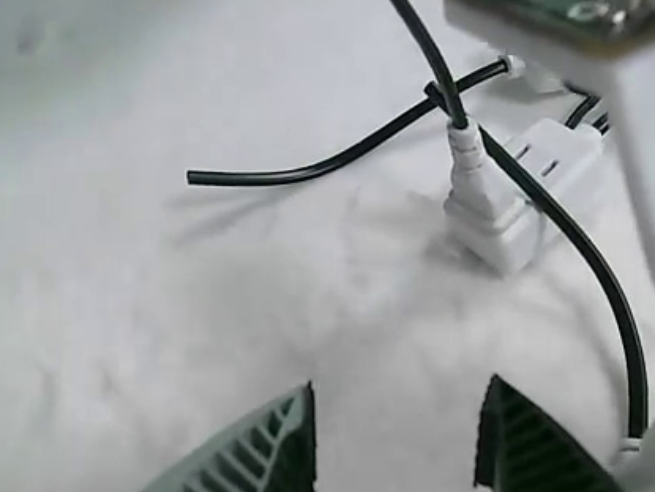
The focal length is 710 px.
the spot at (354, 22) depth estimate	31.3 centimetres
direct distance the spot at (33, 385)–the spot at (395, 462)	12.6 centimetres
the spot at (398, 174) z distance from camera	26.2 centimetres
